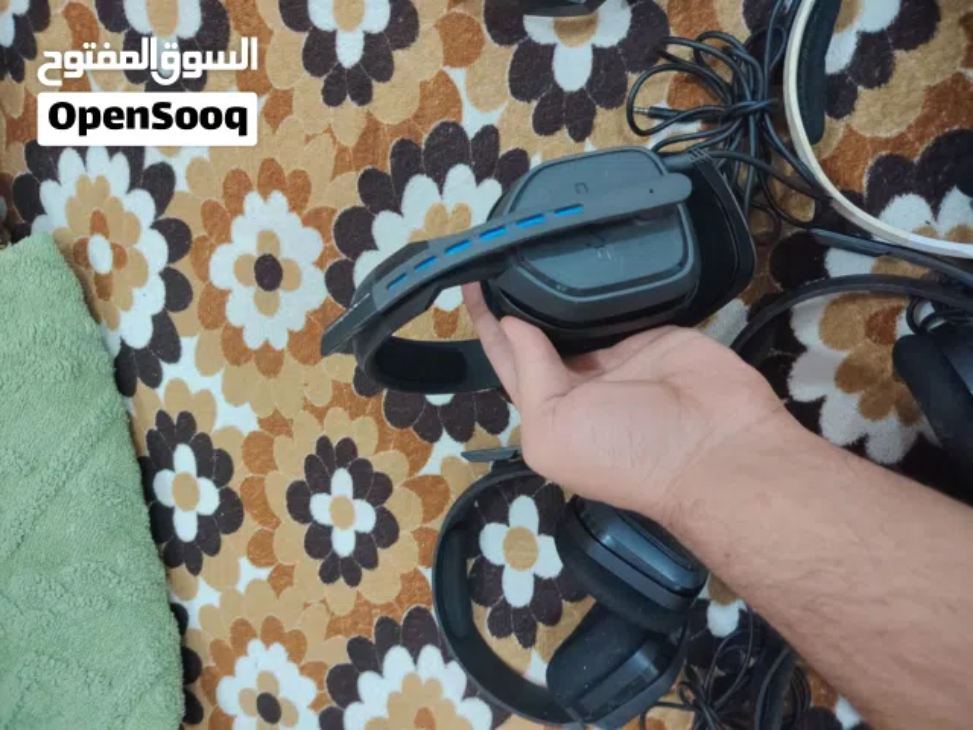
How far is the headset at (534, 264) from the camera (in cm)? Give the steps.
Opposite edges: (320, 343), (742, 207)
Physical size: about 25.3 cm
Size in pixels = sqrt((742 - 320)^2 + (343 - 207)^2) = 443 px
Focal length: about 670 px
Depth = focal length * physical size / size in pixels = 670 * 25.3 / 443 = 38.3 cm
